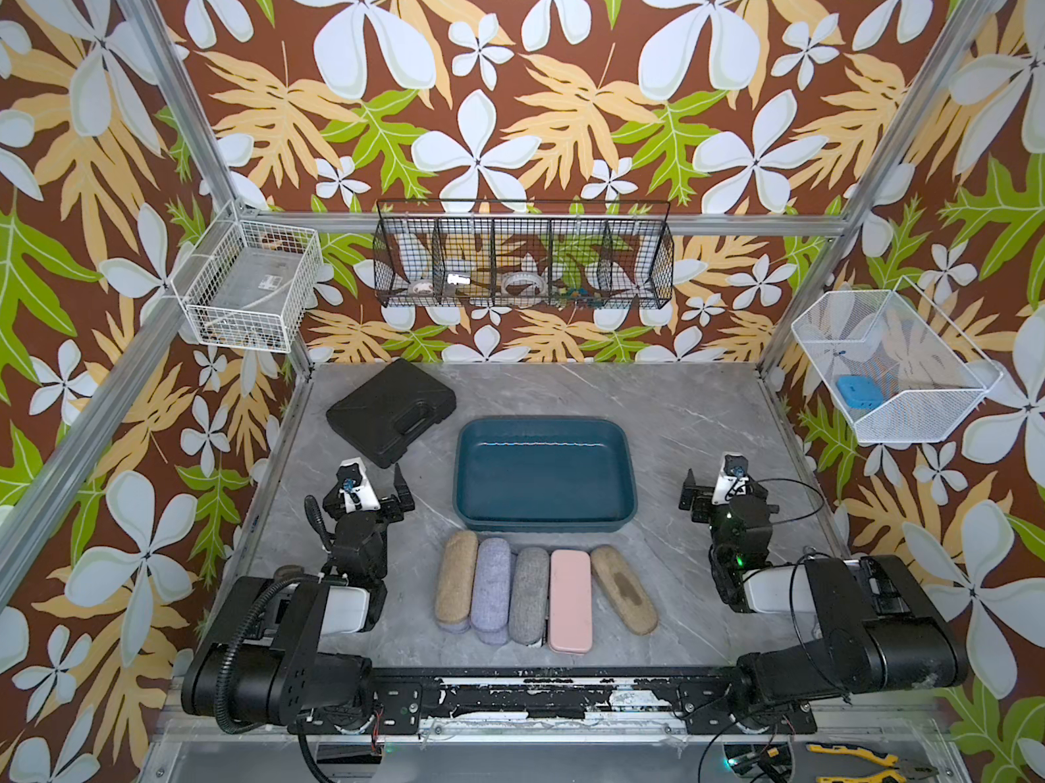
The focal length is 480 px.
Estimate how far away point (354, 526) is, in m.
0.685
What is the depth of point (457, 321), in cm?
117.0
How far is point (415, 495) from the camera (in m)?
0.991
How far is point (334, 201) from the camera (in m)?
0.933
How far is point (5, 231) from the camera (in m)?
0.520
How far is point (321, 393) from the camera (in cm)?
118.0
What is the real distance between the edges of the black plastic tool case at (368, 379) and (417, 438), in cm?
18.6
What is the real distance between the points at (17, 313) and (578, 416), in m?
0.927
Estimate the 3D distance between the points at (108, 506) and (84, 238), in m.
0.351
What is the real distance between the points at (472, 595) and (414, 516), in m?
0.230
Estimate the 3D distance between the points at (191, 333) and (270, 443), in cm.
38.7
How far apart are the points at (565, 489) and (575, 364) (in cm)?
39.8
